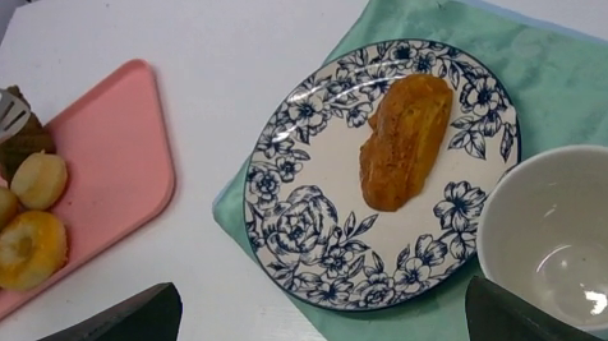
Input: Is the green cloth at pixel (x=580, y=88) to your left, gripper-wise?
[A] No
[B] Yes
Output: [A] No
Input: tcp to the white bowl at pixel (x=583, y=235) along the approach axis, how far
[A] 7 in
[B] 4 in
[C] 23 in
[D] 12 in
Output: [B] 4 in
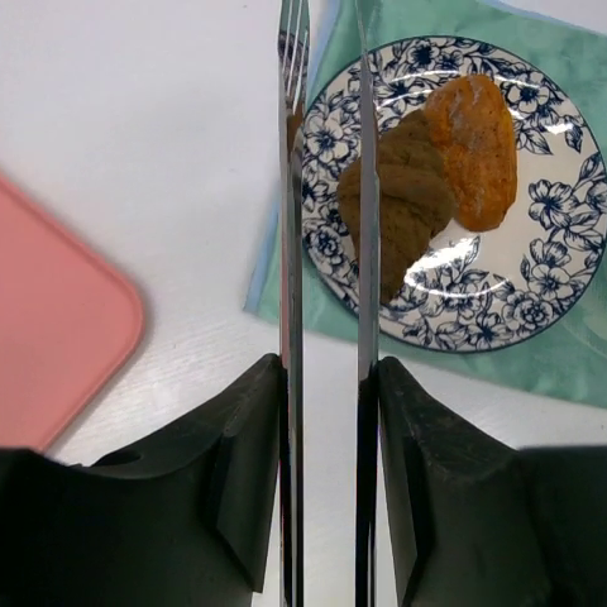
Input: Is the pink tray at pixel (x=42, y=321) to your left, gripper-wise?
[A] Yes
[B] No
Output: [A] Yes
Input: tcp to the pink tray at pixel (x=42, y=321) along the approach axis, how far
[A] 2 in
[B] 4 in
[C] 11 in
[D] 7 in
Output: [B] 4 in
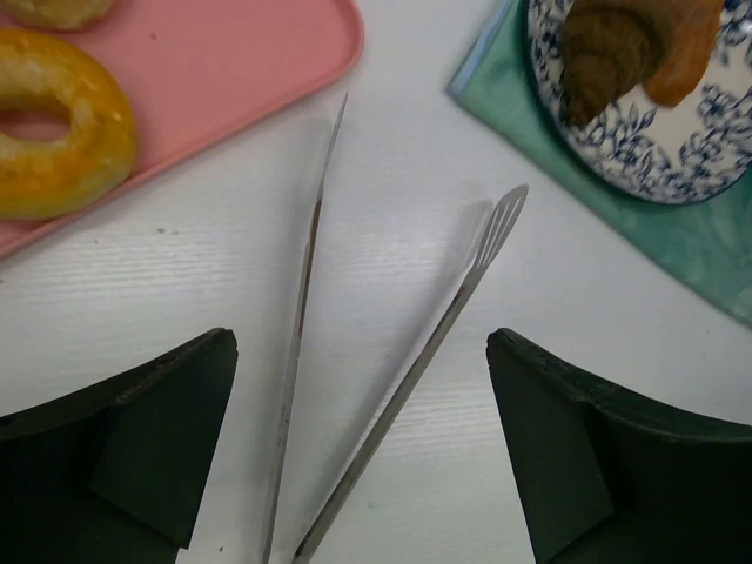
Input: Is the tray at pixel (x=205, y=67) to your left, gripper-wise?
[A] No
[B] Yes
Output: [B] Yes
Input: tcp to the tray at pixel (x=205, y=67) along the approach axis, how far
[A] 7 in
[B] 12 in
[C] 41 in
[D] 22 in
Output: [A] 7 in
